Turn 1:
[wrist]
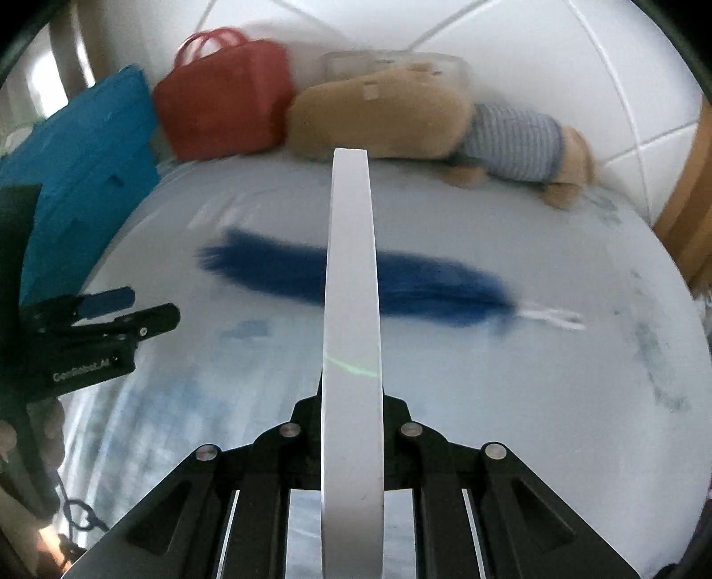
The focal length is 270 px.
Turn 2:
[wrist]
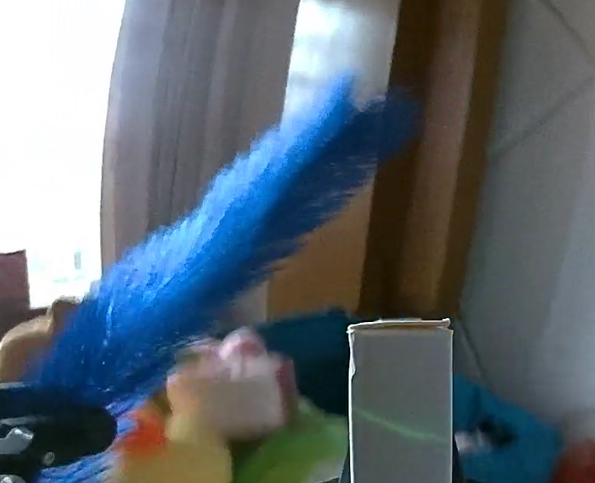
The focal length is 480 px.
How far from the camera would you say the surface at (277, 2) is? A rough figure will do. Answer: 49 in
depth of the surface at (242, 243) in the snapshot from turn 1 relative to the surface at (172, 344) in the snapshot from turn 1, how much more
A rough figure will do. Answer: 3 in
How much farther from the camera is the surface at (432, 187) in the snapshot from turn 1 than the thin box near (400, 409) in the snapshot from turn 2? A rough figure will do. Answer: 11 in
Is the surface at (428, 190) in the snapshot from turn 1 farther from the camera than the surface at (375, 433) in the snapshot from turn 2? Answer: Yes
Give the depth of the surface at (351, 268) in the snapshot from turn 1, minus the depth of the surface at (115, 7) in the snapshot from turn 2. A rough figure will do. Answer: -48 in
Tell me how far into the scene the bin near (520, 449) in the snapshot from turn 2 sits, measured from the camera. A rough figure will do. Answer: 16 in
